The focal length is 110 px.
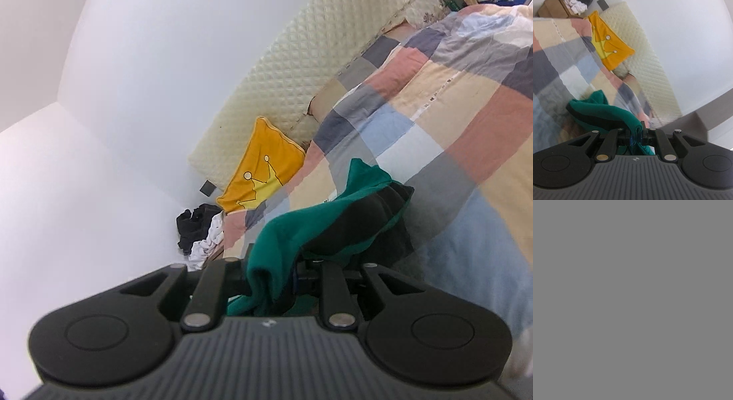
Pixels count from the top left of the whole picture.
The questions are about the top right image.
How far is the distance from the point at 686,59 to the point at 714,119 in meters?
0.951

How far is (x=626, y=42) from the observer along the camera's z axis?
1.181 metres

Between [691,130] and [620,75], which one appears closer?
[620,75]

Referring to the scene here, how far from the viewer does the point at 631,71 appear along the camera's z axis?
1.344 meters

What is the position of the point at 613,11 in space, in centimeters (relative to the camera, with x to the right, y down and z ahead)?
(-22.6, -96.0, 99.5)

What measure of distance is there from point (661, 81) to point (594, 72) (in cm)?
90.8

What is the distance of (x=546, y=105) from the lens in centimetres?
34.3

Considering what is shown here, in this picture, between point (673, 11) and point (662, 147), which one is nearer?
point (662, 147)

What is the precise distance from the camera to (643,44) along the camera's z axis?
1215 mm

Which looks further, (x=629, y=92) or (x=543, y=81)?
(x=629, y=92)

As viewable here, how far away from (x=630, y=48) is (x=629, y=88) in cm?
43.8

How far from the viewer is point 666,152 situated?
67mm

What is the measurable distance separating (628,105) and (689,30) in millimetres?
1201

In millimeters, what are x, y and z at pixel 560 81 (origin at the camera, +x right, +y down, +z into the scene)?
(-336, -84, 457)

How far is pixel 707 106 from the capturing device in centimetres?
164.5

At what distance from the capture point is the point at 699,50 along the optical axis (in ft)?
4.204

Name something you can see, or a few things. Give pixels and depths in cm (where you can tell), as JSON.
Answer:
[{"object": "patchwork quilt", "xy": [544, 46], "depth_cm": 39.9}, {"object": "green garment", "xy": [606, 110]}]

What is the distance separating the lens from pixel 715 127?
1.286 meters
